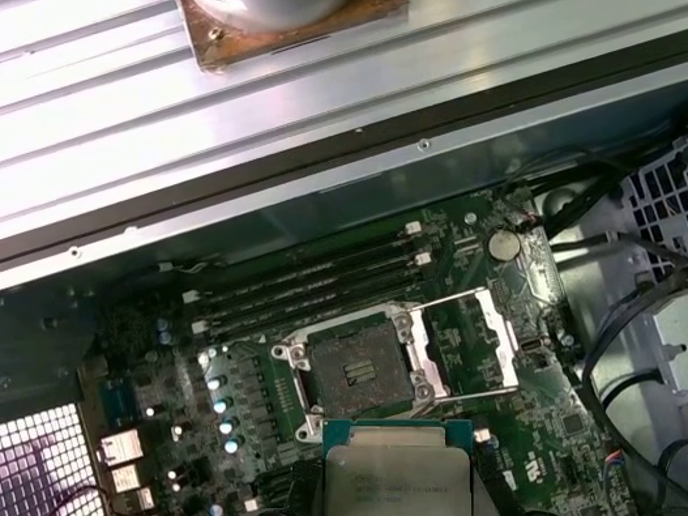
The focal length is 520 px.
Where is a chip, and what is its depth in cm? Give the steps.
Pixel: (359, 370)
Endpoints: (317, 386), (403, 359)
Apparent size = √((403 - 317)² + (386 - 359)²) = 90 px
Actual size ≈ 5.8 cm
Distance = focal length · actual size / apparent size = 520 · 5.8 / 90 = 33.5 cm
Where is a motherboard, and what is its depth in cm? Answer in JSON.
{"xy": [426, 312], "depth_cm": 33.8}
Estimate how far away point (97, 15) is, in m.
0.374
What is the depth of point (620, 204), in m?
0.356
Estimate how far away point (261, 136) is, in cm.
36.5
